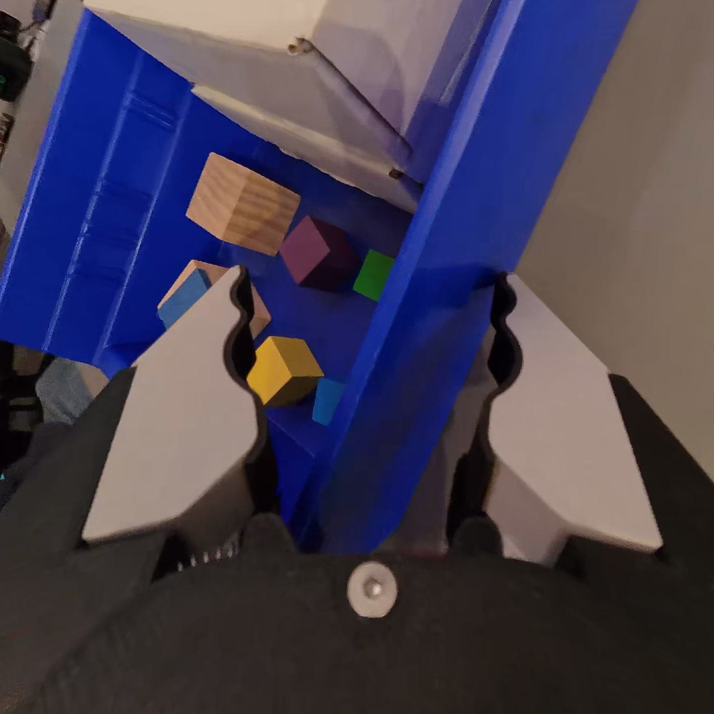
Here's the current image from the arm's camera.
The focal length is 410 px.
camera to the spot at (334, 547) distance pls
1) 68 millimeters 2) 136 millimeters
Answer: 2
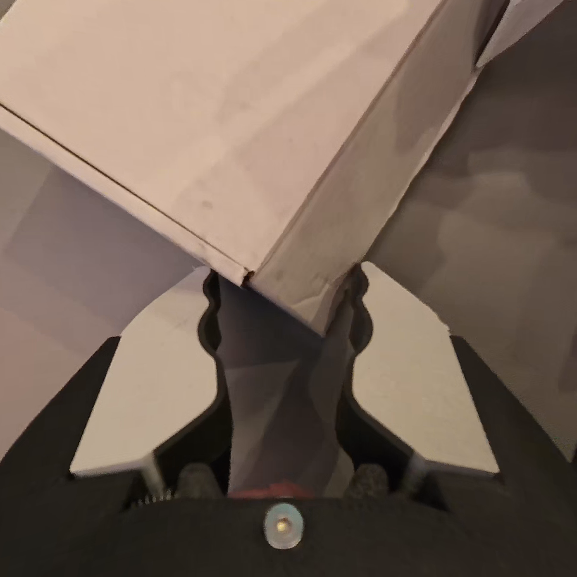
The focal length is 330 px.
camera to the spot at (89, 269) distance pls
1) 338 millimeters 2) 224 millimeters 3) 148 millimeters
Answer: 3
